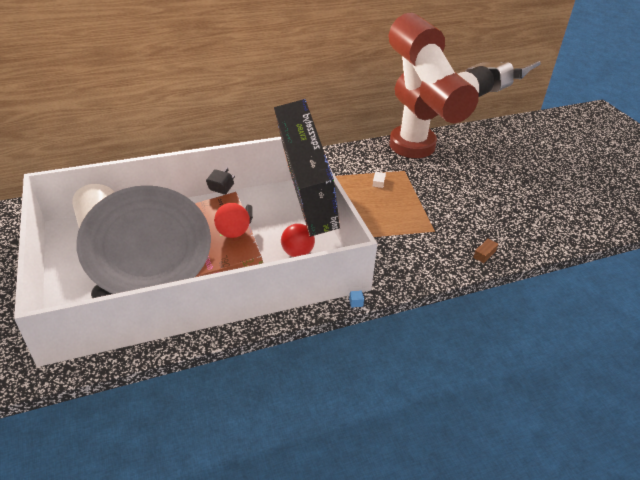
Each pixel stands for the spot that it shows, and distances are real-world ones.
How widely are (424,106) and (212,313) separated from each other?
28.70 inches

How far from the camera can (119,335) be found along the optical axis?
3.187 ft

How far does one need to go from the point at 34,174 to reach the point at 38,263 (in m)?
0.197

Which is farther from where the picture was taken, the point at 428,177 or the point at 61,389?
the point at 428,177

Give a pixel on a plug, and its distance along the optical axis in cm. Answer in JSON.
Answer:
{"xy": [220, 181], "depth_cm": 117.2}

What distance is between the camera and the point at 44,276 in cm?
110.9

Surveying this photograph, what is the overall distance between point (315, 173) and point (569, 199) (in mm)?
694

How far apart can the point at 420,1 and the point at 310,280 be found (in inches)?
38.77

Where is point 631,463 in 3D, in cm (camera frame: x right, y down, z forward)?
(86.8, 62.3, 160.9)

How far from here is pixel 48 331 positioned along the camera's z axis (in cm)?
91.5

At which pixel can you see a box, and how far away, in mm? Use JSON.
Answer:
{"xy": [308, 167], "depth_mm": 1020}

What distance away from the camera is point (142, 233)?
42.12 inches

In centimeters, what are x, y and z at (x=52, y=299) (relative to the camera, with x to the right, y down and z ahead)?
(-49.3, 11.0, 106.5)

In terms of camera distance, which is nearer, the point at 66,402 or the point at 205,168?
the point at 205,168

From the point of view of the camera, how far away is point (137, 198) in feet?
3.585

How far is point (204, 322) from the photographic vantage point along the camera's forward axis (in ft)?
3.344

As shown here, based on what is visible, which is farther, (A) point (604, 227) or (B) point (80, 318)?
(A) point (604, 227)

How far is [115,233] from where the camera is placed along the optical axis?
1.060 metres

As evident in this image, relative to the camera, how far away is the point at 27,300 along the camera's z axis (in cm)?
94.2
